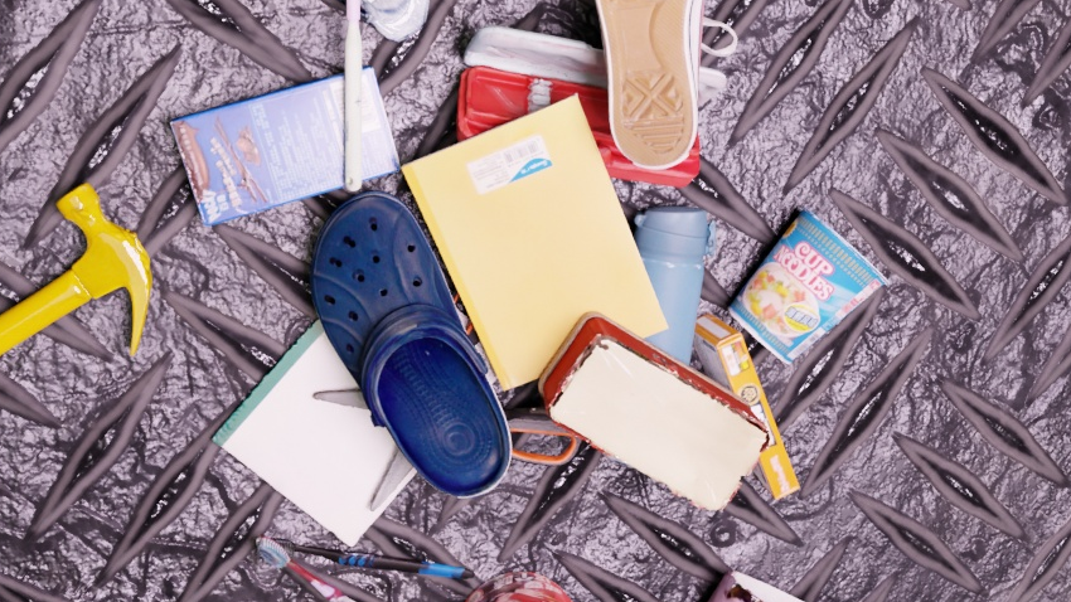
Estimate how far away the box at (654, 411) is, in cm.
90.1
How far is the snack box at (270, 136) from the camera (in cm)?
89.1
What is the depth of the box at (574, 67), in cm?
89.7
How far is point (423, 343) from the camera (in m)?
0.837
